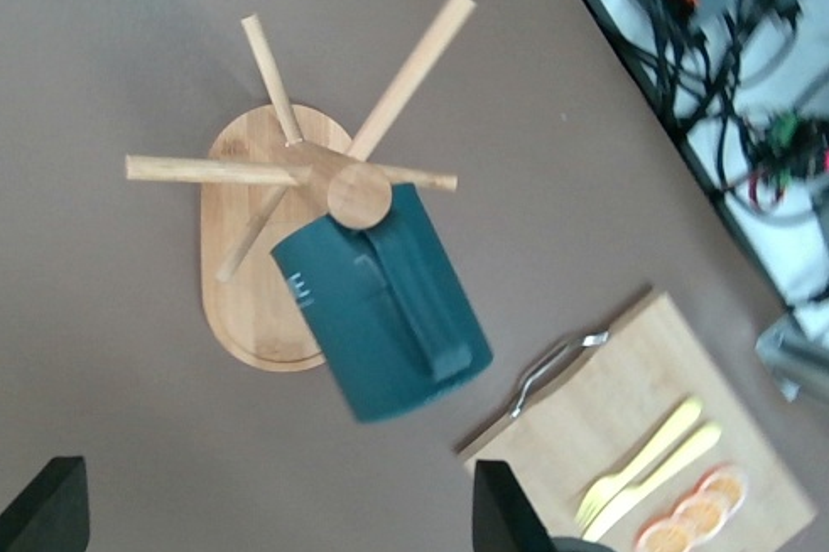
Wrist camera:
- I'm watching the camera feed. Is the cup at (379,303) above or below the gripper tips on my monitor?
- Above.
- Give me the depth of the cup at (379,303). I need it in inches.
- 11.1 inches.
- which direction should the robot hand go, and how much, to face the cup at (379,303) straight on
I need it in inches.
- 1.4 inches to the right and 1.2 inches up.
